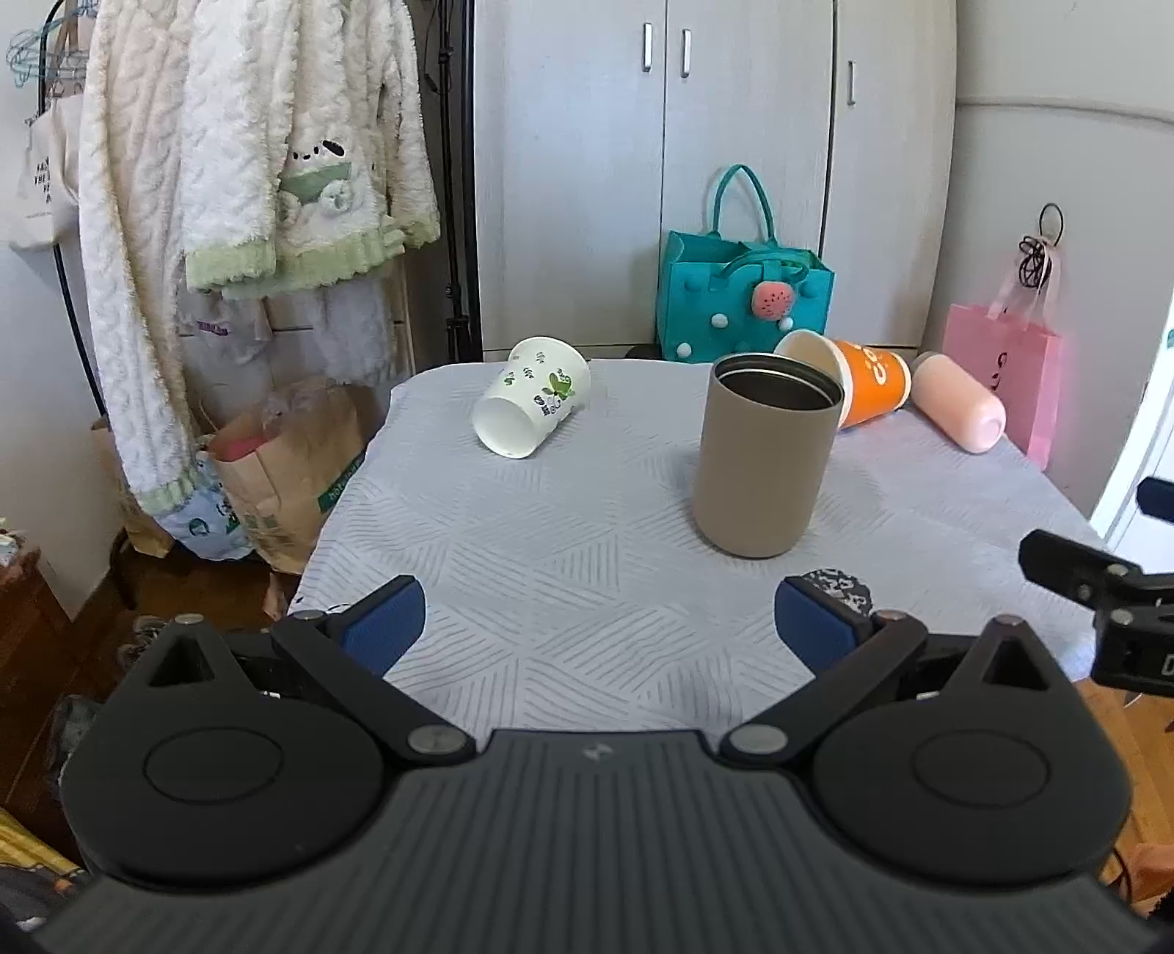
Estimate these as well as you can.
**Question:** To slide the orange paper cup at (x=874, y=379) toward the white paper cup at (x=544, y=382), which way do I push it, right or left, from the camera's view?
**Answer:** Left.

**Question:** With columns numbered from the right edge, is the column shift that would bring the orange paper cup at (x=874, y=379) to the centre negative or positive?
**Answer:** Positive.

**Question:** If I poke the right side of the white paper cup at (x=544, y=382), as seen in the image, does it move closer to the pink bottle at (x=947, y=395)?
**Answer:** No.

